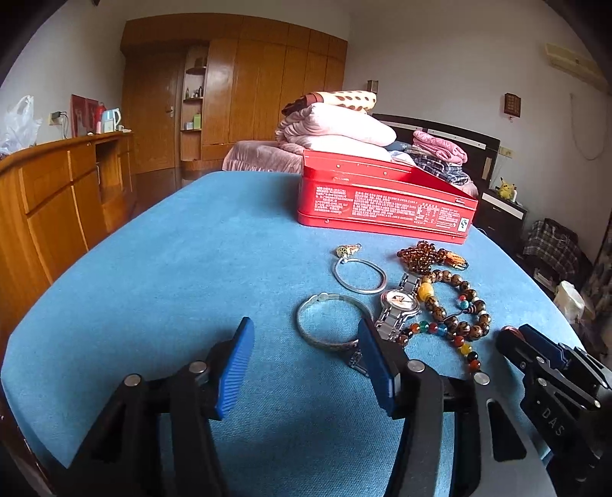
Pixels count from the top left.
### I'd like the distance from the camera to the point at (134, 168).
178.6 centimetres

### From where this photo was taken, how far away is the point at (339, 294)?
17.4 centimetres

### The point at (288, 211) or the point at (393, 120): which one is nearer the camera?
the point at (288, 211)

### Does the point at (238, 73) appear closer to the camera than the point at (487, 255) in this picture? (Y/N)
N

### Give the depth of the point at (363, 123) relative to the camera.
118.0 centimetres

